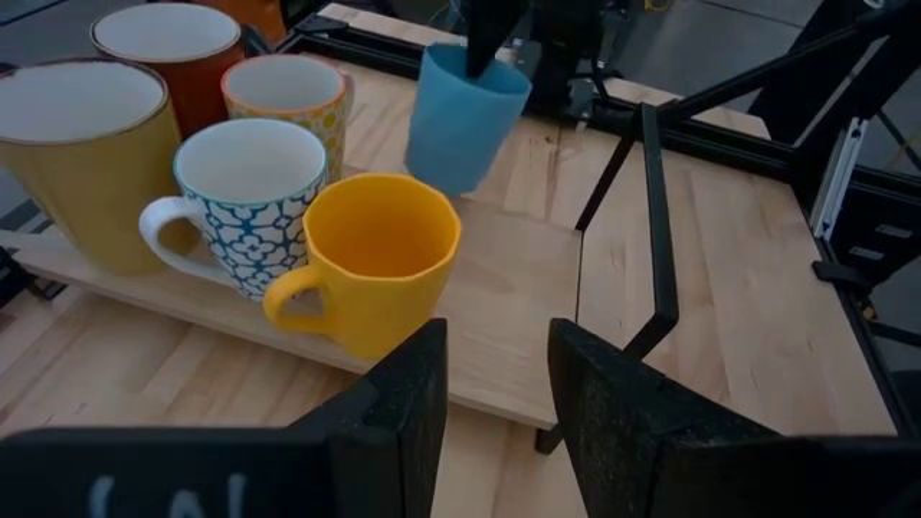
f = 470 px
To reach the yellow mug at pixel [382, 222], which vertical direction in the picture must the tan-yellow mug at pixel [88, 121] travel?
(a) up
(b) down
b
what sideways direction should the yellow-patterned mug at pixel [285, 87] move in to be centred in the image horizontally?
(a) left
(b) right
b
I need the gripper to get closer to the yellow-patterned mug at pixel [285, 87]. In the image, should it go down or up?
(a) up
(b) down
a
